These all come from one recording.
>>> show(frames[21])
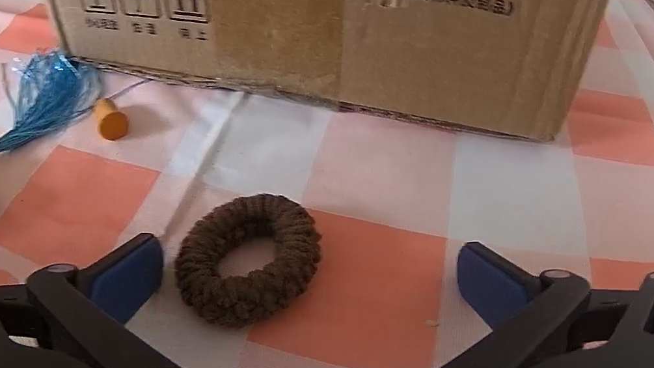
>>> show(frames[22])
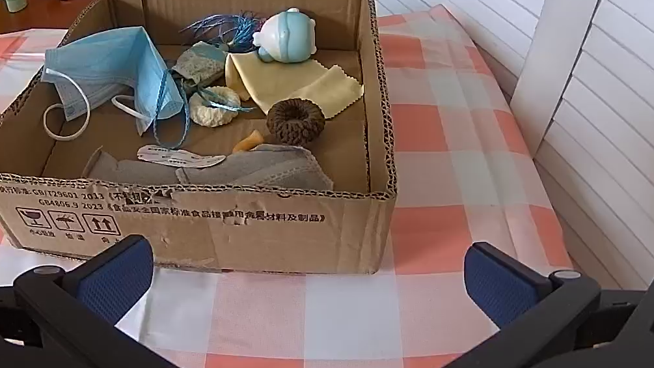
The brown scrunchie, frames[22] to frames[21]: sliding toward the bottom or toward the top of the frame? toward the bottom
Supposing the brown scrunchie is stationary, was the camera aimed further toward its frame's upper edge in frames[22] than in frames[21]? no
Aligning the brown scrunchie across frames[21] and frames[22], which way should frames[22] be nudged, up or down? down
